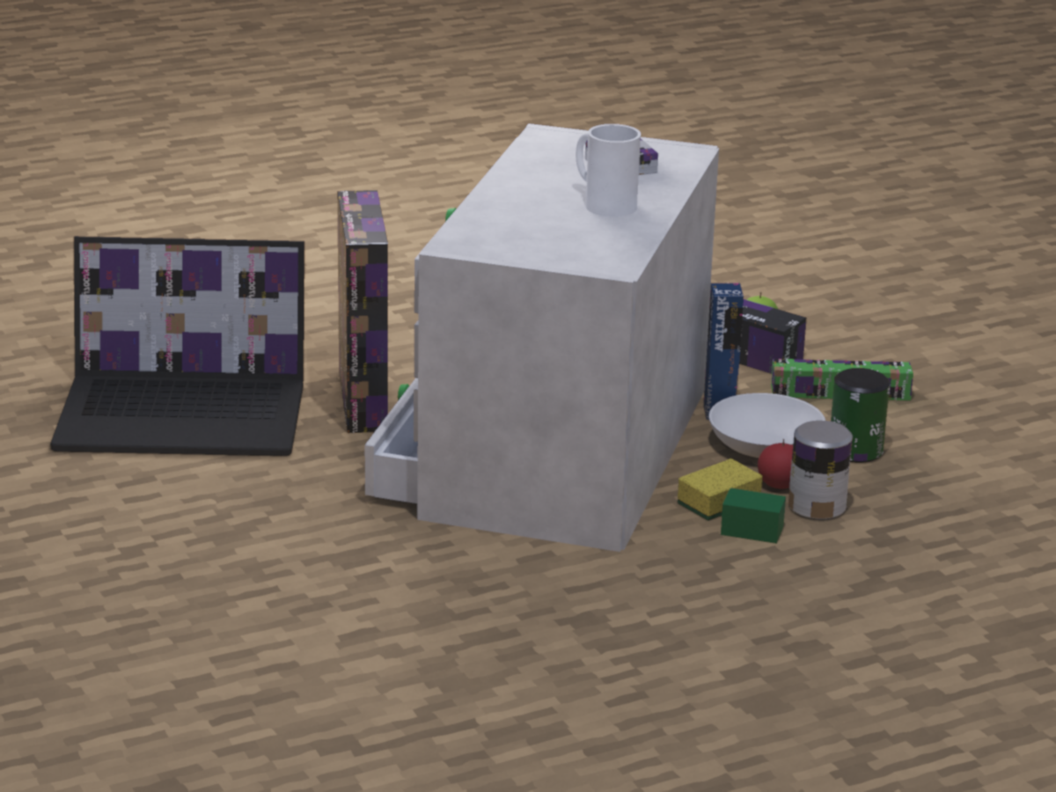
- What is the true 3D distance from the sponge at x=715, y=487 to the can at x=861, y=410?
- approx. 0.8 feet
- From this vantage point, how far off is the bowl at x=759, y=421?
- approx. 11.2 feet
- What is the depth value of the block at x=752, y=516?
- approx. 10.3 feet
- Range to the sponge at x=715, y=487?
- approx. 10.5 feet
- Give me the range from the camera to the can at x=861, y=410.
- approx. 10.9 feet
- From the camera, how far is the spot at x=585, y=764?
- approx. 8.8 feet
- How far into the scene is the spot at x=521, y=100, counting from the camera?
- approx. 15.2 feet
